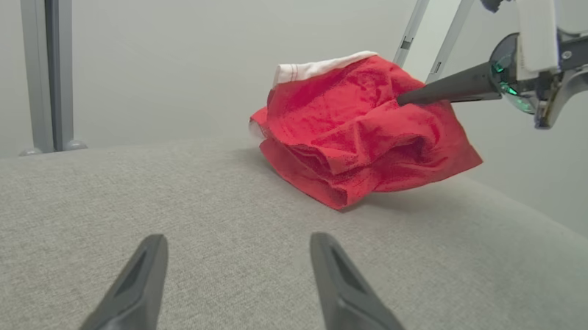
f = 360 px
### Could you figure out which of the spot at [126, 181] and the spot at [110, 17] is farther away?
That would be the spot at [110, 17].

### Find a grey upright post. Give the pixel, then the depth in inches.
[38, 41], 18.3 in

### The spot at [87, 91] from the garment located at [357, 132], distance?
17.8 in

